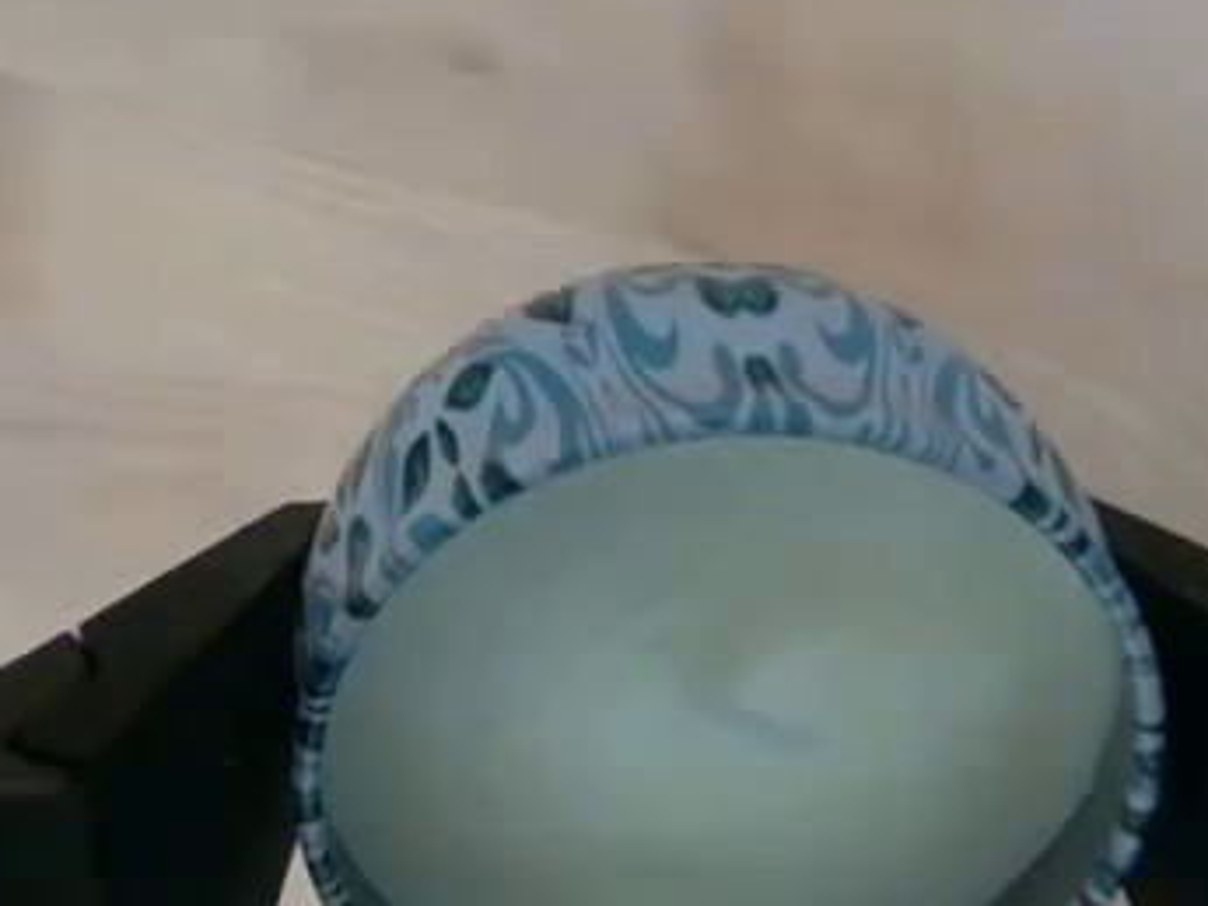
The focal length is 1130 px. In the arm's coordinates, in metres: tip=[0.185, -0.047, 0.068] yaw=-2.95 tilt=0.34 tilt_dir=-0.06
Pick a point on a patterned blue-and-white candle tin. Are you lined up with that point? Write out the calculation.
Patterned blue-and-white candle tin: at (726, 648)
Where the gripper would land: (675, 533)
Gap right in the image ~ 0.011 m
Gap up in the image ~ 0.007 m, ignoring height (the point only appears below the landing spot because of the viewpoint)
Image right, in the arm's axes = (cos(yaw), sin(yaw)) = (cos(-2.95), sin(-2.95)) = (-0.982, -0.190)
Image up, in the arm's axes = (-sin(yaw), cos(yaw)) = (0.190, -0.982)
Move = gap right * image right + gap up * image up = 0.011 * (-0.982, -0.190) + 0.007 * (0.190, -0.982) = (-0.009, -0.009) m
New position = tip + move = (0.185, -0.047) + (-0.009, -0.009) = (0.176, -0.056) m
Length of the move = sqrt((-0.009)**2 + (-0.009)**2) = 0.013 m
Lined up (within 0.02 m)? 0.013 < 0.02, so yes
